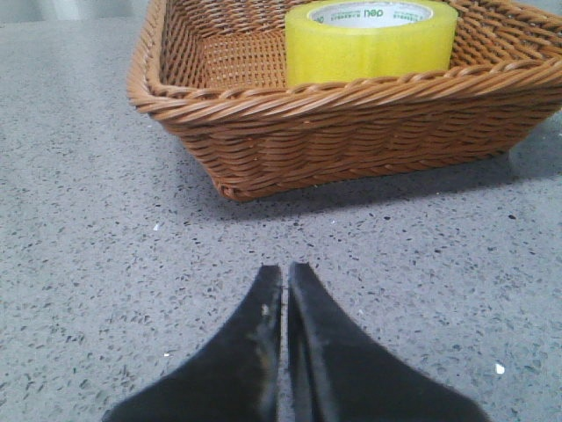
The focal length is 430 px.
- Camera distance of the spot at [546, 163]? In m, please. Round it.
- Roughly 0.24 m.
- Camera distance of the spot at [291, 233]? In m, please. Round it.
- Roughly 0.20 m.
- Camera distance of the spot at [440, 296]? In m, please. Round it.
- Roughly 0.17 m.
